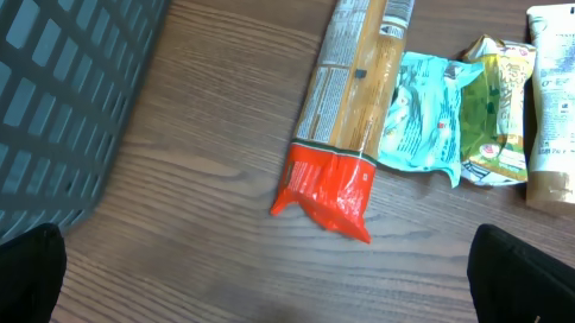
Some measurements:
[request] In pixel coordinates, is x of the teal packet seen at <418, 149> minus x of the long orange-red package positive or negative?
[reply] positive
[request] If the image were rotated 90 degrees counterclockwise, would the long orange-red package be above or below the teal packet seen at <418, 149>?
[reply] below
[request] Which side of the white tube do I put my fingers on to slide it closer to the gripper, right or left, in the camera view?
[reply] right
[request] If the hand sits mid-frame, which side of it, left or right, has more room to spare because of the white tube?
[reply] left
